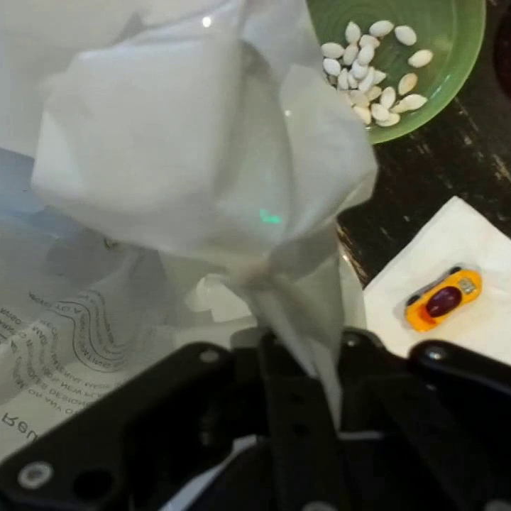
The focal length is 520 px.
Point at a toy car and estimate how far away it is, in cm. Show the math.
Pixel: (455, 289)
Endpoints: (407, 322), (478, 273)
Apparent size = sqrt((478 - 407)**2 + (322 - 273)**2) = 86 px
Physical size ~ 7.5 cm
Distance from the camera = focal length * physical size / apparent size = 520 * 7.5 / 86 = 45.3 cm
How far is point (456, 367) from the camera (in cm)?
11.4
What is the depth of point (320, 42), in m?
0.45
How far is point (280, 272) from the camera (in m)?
0.13
